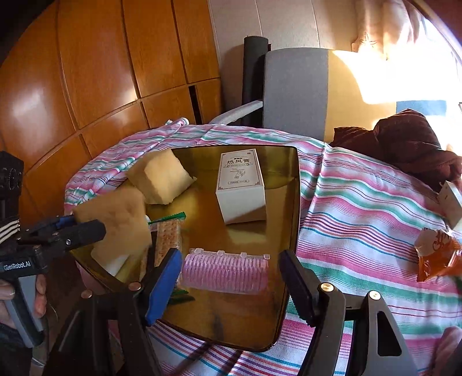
Prompt: Figure out whether the sponge or the grey chair is nearer the camera.
Response: Pretty sure it's the sponge.

Prompt: need width of the white box
Response: Something like 48 millimeters.

Prompt: Farther one, the pink hair roller or the cracker packet?
Response: The cracker packet.

Prompt: Need depth of the white box from the camera.
Response: 176 millimeters, roughly.

